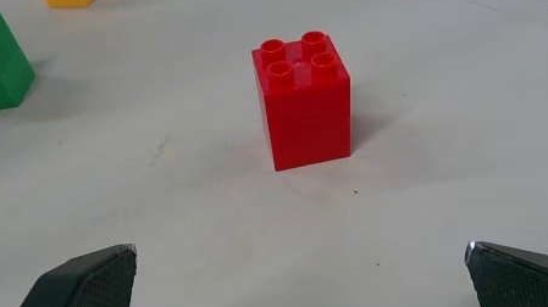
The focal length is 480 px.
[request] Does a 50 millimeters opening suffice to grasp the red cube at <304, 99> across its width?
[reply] yep
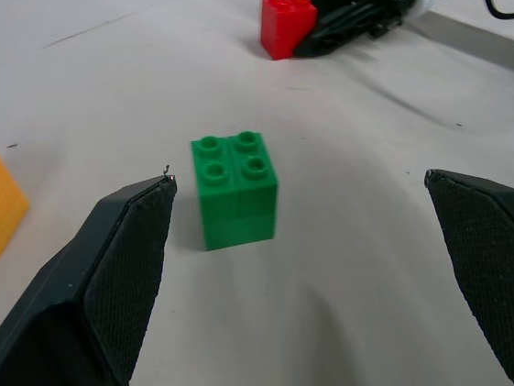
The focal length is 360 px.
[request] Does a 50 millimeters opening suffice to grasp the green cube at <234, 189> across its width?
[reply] yep
